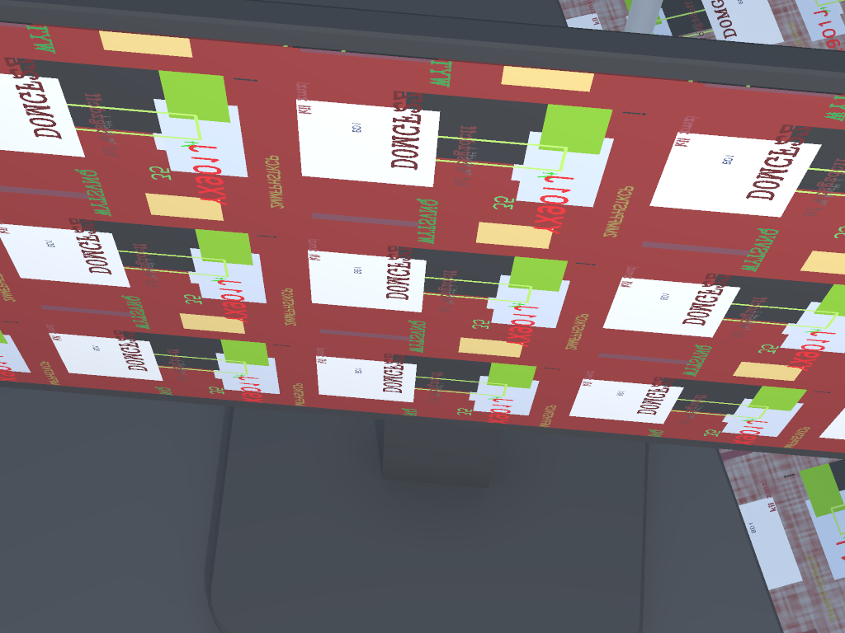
Query: Pixel column 121, row 147 and pixel column 784, row 564: which one is nearer to the camera?
[A] pixel column 121, row 147
[B] pixel column 784, row 564
Result: A
Query: Determine the additional camera distance of pixel column 671, row 7 over pixel column 36, row 370.
[A] 126.3 cm
[B] 42.0 cm
[C] 219.1 cm
[D] 72.8 cm
Result: A
Query: Estimate how far from the lens pixel column 453, row 605 is.
[A] 42.9 cm
[B] 83.9 cm
[C] 321.7 cm
[D] 164.3 cm
Result: B
Query: Range to pixel column 382, row 94?
[A] 96.0 cm
[B] 21.6 cm
[C] 10.3 cm
[D] 45.6 cm
Result: D
Query: Can you estimate how far pixel column 784, row 564 is from pixel column 671, row 7?
[A] 45.0 cm
[B] 67.1 cm
[C] 30.2 cm
Result: B
Query: Depth of pixel column 471, row 543 from the viewer?
[A] 85.1 cm
[B] 54.3 cm
Result: A
